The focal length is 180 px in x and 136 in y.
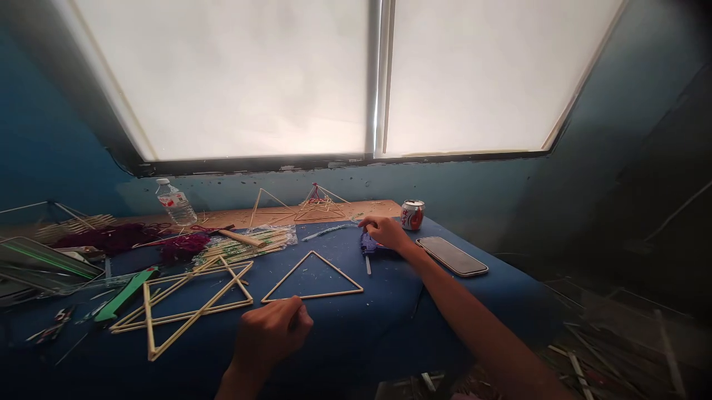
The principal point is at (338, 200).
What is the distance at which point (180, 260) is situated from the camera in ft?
1.449

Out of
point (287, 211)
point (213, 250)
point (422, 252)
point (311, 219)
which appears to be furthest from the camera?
point (287, 211)

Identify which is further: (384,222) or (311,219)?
(311,219)

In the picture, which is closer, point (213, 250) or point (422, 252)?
point (422, 252)

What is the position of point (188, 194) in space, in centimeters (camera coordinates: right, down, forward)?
(-67.2, -3.5, 79.1)

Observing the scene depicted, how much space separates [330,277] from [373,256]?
11.9cm

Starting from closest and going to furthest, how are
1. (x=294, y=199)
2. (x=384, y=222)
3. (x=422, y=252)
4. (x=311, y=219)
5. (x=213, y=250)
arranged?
(x=422, y=252)
(x=384, y=222)
(x=213, y=250)
(x=311, y=219)
(x=294, y=199)

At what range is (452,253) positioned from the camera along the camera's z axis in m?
0.406

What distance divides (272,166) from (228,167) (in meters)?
0.181

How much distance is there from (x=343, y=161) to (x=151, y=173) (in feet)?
2.611

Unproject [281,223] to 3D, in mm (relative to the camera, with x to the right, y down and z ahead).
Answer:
(-200, 109, 622)

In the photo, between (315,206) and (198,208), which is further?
(198,208)

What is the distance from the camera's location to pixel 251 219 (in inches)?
27.09

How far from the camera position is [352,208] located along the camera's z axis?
0.743m

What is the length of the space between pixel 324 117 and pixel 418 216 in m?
0.595

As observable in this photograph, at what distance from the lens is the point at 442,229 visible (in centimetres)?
54.8

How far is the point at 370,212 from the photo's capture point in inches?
27.73

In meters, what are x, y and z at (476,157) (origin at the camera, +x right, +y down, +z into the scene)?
(0.697, -0.283, 0.886)

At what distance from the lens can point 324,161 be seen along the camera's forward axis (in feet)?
2.578

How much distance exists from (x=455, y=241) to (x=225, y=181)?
35.59 inches

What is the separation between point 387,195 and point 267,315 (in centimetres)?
80.3

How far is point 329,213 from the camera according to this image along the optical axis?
68.7cm

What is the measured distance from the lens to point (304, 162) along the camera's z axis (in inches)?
30.55
